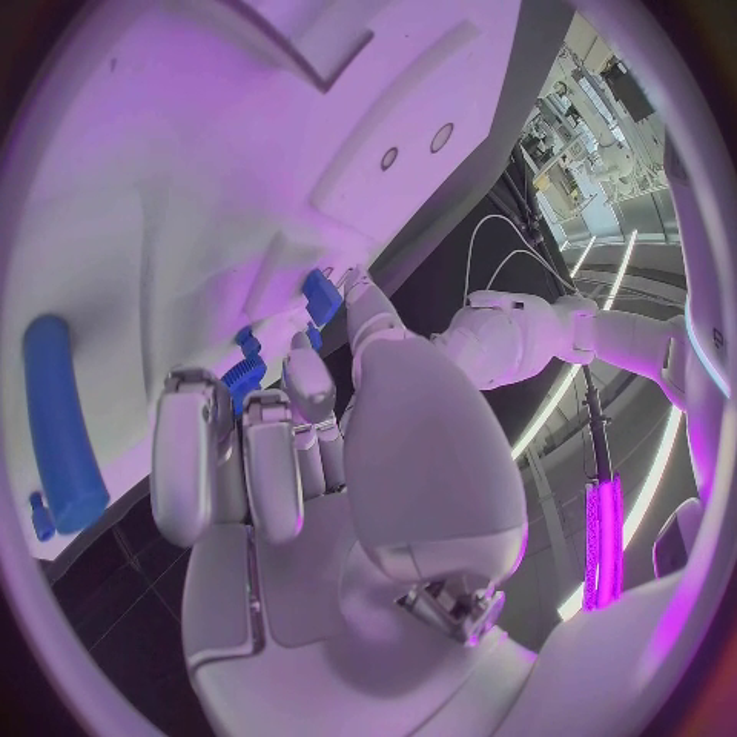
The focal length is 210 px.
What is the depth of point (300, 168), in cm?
6.8
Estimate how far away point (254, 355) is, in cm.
13.4
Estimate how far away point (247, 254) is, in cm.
8.5
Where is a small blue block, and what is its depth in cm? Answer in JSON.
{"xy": [323, 300], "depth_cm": 13.1}
